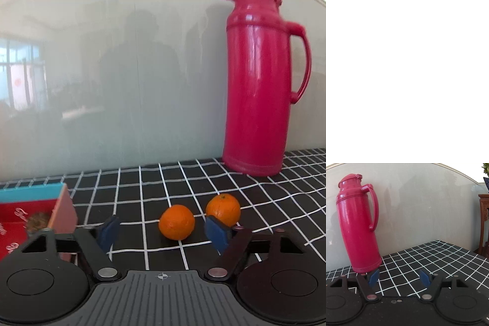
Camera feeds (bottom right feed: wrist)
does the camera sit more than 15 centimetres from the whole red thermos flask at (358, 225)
Yes.
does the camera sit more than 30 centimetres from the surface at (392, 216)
Yes.
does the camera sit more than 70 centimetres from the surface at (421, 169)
No.
